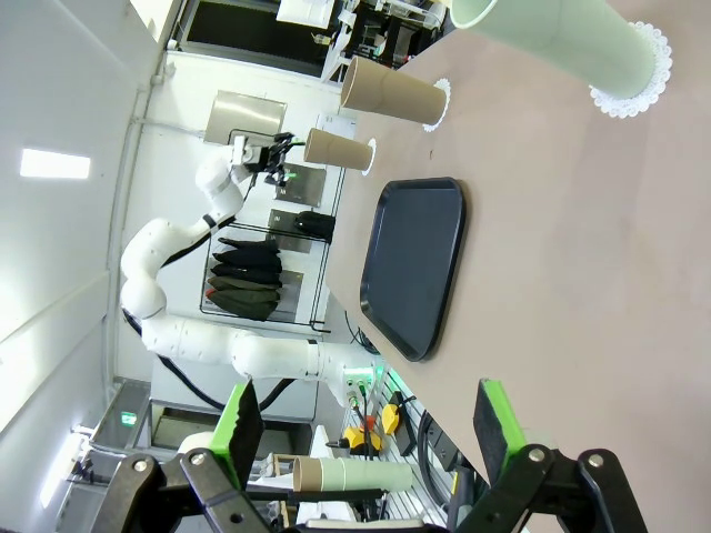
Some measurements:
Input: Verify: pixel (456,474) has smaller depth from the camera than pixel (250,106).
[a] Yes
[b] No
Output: [a] Yes
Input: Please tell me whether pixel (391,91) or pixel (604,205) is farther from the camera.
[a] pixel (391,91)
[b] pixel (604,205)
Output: [a] pixel (391,91)
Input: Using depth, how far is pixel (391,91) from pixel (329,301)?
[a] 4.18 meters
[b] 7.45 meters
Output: [a] 4.18 meters
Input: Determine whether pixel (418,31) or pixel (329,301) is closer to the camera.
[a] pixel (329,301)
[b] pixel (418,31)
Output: [b] pixel (418,31)
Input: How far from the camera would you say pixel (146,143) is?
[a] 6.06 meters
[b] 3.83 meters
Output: [b] 3.83 meters
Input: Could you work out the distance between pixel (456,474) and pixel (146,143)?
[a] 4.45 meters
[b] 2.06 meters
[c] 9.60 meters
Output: [a] 4.45 meters
